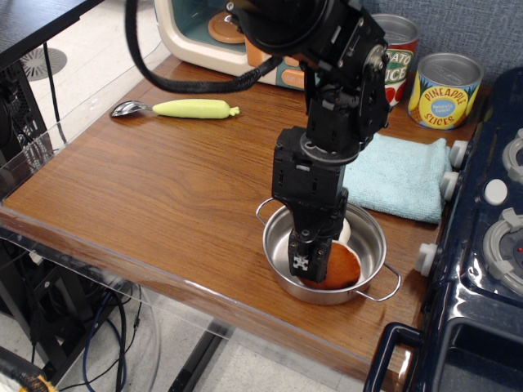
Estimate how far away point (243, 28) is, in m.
0.225
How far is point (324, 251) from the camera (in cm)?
34.3
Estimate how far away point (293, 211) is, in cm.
34.4
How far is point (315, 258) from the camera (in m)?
0.349
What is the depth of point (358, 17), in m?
0.251
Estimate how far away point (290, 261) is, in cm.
36.1
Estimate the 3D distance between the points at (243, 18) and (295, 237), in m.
0.165
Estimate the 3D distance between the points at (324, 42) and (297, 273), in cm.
18.9
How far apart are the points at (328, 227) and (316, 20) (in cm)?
21.9
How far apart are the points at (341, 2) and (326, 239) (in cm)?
16.1
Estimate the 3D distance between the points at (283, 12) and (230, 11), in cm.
5.0
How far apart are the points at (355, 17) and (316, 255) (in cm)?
16.3
